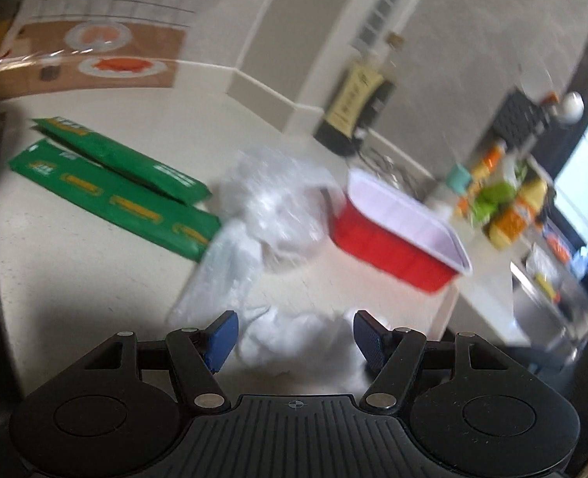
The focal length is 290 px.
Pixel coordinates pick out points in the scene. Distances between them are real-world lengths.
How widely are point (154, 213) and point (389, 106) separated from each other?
54.6 cm

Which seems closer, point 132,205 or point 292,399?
point 292,399

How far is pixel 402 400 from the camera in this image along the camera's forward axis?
5.9cm

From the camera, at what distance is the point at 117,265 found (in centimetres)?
17.2

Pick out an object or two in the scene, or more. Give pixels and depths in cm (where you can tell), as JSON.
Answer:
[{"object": "crumpled white tissue", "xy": [294, 335], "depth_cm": 18.7}, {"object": "crumpled clear plastic bag", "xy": [278, 207]}, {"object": "cream label", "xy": [356, 101], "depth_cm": 47.7}]

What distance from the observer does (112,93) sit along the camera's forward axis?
0.362 meters

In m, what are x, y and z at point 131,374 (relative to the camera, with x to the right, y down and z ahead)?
(-0.044, 0.036, 0.064)

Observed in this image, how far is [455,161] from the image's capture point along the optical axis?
0.509m

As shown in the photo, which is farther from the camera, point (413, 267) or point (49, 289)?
point (413, 267)

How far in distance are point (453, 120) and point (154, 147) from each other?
532 millimetres

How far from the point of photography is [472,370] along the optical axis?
63 mm

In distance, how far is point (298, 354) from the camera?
177mm

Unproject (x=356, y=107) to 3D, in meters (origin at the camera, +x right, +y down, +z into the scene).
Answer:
(0.113, -0.238, 0.479)

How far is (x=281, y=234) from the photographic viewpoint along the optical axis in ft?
0.686

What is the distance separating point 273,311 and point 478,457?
17.0 centimetres

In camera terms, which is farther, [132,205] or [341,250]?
[341,250]

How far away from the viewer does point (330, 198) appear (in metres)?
0.278
